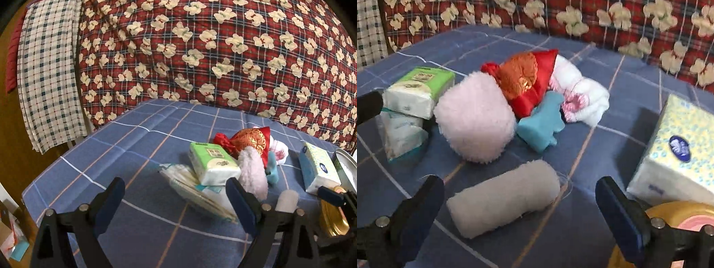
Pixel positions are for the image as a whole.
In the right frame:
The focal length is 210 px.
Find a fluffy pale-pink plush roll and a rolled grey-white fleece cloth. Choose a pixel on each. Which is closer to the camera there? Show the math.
Fluffy pale-pink plush roll: pixel (476, 121), depth ≈ 17.0 cm
Rolled grey-white fleece cloth: pixel (505, 198), depth ≈ 13.3 cm
Compare the depths: 13.3 < 17.0
Closer to the camera: rolled grey-white fleece cloth
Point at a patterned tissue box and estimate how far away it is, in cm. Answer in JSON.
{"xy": [687, 155], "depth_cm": 12.5}
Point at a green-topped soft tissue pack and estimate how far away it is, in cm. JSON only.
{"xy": [418, 92], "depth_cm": 16.6}
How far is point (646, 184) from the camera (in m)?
0.144
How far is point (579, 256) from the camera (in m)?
0.121
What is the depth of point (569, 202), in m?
0.157
